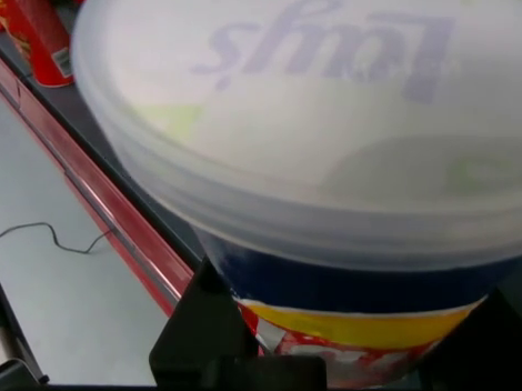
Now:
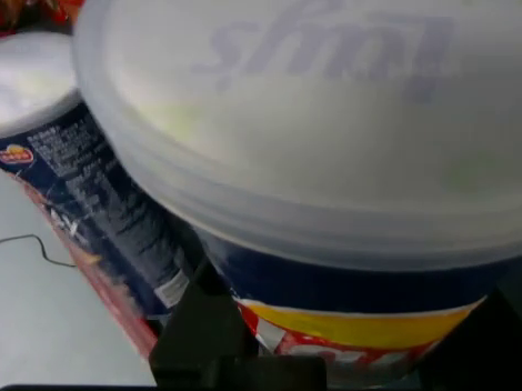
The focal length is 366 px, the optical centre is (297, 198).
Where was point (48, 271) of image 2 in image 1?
[60, 258]
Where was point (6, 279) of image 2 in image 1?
[19, 265]
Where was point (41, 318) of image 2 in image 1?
[54, 302]
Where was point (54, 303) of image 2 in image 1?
[67, 288]
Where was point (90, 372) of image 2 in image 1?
[103, 354]
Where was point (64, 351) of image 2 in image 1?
[77, 334]
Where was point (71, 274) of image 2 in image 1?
[83, 261]
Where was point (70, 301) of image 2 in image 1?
[82, 286]
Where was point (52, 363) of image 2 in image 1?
[66, 345]
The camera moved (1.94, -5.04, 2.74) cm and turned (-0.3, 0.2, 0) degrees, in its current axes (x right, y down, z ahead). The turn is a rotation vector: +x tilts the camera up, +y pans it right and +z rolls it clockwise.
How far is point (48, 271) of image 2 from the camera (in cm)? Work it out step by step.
Same point in image 1: (60, 258)
Lens distortion: small
With the camera's turn undone = (60, 258) rotated by (0.3, -0.2, 0) degrees = (58, 256)
Parallax in y = 256 - 271 = -15 px
Pixels from centre = 256 - 198 = 58 px
Depth = (focal length · move down - pixels from centre · move ahead) / parallax = (366 · (-5.04) - 58 · 2.74) / (-15) = (-1844.64 - 158.92) / (-15) = -2003.56 / (-15) = 133.6 cm
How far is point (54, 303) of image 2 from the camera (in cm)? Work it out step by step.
Same point in image 1: (67, 288)
Lens distortion: small
With the camera's turn undone = (67, 288) rotated by (0.3, -0.2, 0) degrees = (66, 286)
Parallax in y = 286 - 303 = -17 px
Pixels from centre = 286 - 198 = 88 px
Depth = (focal length · move down - pixels from centre · move ahead) / parallax = (366 · (-5.04) - 88 · 2.74) / (-17) = (-1844.64 - 241.12) / (-17) = -2085.76 / (-17) = 122.7 cm
